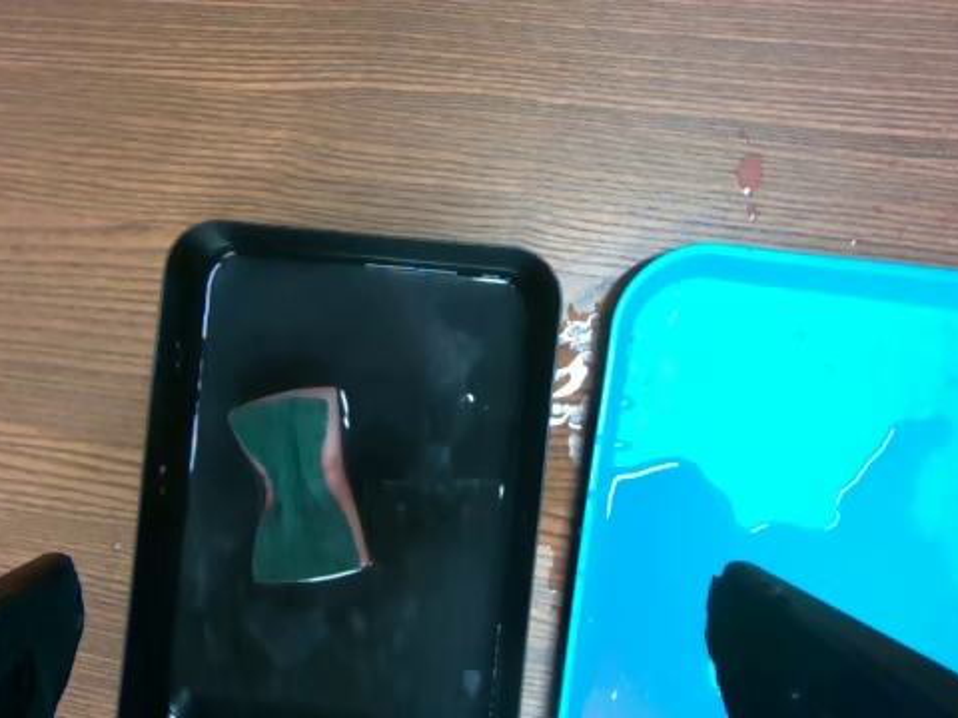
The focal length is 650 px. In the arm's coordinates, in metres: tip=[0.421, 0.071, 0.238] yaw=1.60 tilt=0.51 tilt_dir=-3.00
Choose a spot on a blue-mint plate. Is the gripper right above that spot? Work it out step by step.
Blue-mint plate: pixel (813, 445)
Where the gripper would land: (420, 449)
Error right in the picture ≈ 0.197 m
Error up in the picture ≈ 0.005 m
Picture right, in the arm's axes = (cos(yaw), sin(yaw)) = (cos(1.60), sin(1.60)) = (-0.029, 1.000)
Picture up, in the arm's axes = (-sin(yaw), cos(yaw)) = (-1.000, -0.029)
Move = error right × picture right + error up × picture up = 0.197 × (-0.029, 1.000) + 0.005 × (-1.000, -0.029) = (-0.011, 0.197) m
New position = tip + move = (0.421, 0.071) + (-0.011, 0.197) = (0.410, 0.268) m
Length of the move = √((-0.011)² + 0.197²) = 0.197 m
Lined up (within 0.02 m)? 0.197 ≥ 0.02, so no
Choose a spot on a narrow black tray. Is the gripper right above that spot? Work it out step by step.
Narrow black tray: pixel (400, 320)
Where the gripper would land: (420, 449)
Error right in the picture ≈ -0.011 m
Error up in the picture ≈ 0.066 m
Picture right, in the arm's axes = (cos(yaw), sin(yaw)) = (cos(1.60), sin(1.60)) = (-0.029, 1.000)
Picture up, in the arm's axes = (-sin(yaw), cos(yaw)) = (-1.000, -0.029)
Move = error right × picture right + error up × picture up = -0.011 × (-0.029, 1.000) + 0.066 × (-1.000, -0.029) = (-0.066, -0.013) m
New position = tip + move = (0.421, 0.071) + (-0.066, -0.013) = (0.355, 0.058) m
Length of the move = √((-0.066)² + (-0.013)²) = 0.067 m
Lined up (within 0.02 m)? 0.067 ≥ 0.02, so no
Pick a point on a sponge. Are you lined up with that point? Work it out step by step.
Sponge: pixel (310, 541)
Where the gripper would land: (420, 449)
Error right in the picture ≈ -0.050 m
Error up in the picture ≈ -0.043 m
Picture right, in the arm's axes = (cos(yaw), sin(yaw)) = (cos(1.60), sin(1.60)) = (-0.029, 1.000)
Picture up, in the arm's axes = (-sin(yaw), cos(yaw)) = (-1.000, -0.029)
Move = error right × picture right + error up × picture up = -0.050 × (-0.029, 1.000) + (-0.043) × (-1.000, -0.029) = (0.044, -0.049) m
New position = tip + move = (0.421, 0.071) + (0.044, -0.049) = (0.465, 0.022) m
Length of the move = √(0.044² + (-0.049)²) = 0.066 m
Lined up (within 0.02 m)? 0.066 ≥ 0.02, so no
